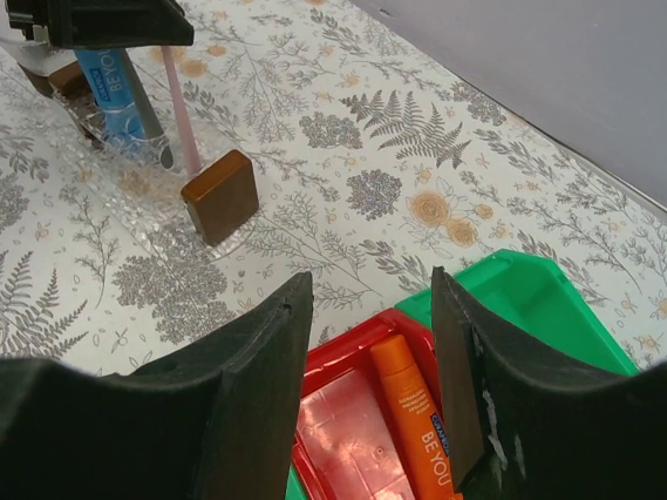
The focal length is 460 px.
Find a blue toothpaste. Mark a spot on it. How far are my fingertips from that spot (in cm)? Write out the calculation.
Where the fingertips would meet: pixel (371, 282), depth: about 14.9 cm
Blue toothpaste: pixel (102, 68), depth: about 36.7 cm
Ahead = object depth - fingertip depth = 36.7 - 14.9 = 21.8 cm
Right of the fingertips: about -21.8 cm
Down from the fingertips: about -14.4 cm
Distance = sqrt(ahead^2 + right^2 + down^2) = sqrt(21.8^2 + (-21.8)^2 + (-14.4)^2) = 34.0 cm
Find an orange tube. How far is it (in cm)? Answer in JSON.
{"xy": [410, 400], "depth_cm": 32.9}
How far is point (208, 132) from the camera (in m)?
0.49
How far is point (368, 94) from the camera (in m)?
0.54
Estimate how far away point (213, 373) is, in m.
0.07
